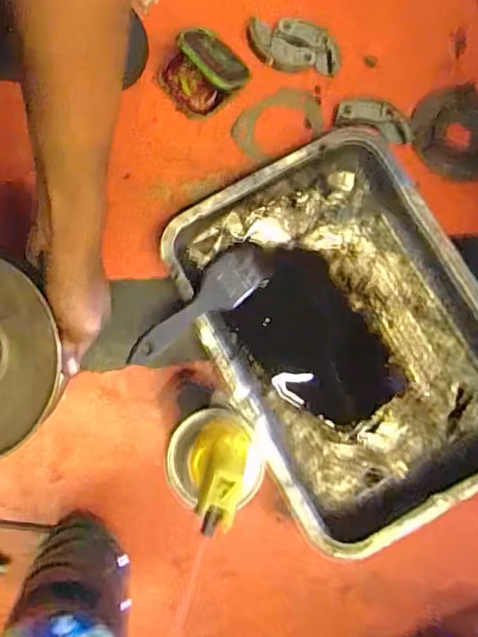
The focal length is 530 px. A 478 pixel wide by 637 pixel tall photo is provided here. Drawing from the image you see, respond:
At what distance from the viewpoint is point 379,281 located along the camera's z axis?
0.583 metres

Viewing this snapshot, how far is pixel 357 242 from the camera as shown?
0.576 m

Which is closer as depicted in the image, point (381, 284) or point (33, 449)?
point (33, 449)

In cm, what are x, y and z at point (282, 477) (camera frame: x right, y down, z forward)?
(3.3, 13.5, 53.7)

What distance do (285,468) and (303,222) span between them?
0.785 ft

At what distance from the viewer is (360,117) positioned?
0.567m

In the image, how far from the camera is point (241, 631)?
0.559 metres

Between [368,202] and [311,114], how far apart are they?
11.5 cm

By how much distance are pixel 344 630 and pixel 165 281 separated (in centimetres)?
33.9

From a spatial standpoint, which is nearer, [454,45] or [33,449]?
[33,449]

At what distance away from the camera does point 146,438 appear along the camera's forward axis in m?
0.548

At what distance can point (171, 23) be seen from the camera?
583 mm

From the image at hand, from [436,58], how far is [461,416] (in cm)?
38.6

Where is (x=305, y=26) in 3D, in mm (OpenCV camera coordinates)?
(76, -328, 550)

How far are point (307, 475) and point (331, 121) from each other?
0.364 metres

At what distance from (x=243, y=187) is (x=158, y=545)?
35.6 centimetres

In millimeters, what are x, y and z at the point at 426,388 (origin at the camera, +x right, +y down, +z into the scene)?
(179, 57, 591)

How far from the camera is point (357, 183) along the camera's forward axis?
568 mm

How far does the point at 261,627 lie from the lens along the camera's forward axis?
55.6 cm

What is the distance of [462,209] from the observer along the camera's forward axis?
589 millimetres
